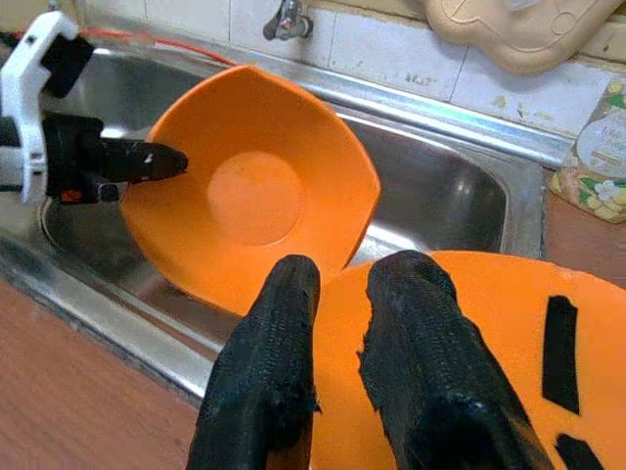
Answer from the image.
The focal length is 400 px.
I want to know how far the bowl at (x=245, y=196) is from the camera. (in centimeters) 36 centimetres
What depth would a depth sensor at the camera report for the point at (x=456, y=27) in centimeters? 47 centimetres
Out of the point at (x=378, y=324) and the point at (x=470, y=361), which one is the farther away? the point at (x=378, y=324)
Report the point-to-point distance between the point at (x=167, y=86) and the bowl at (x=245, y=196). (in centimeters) 39 centimetres
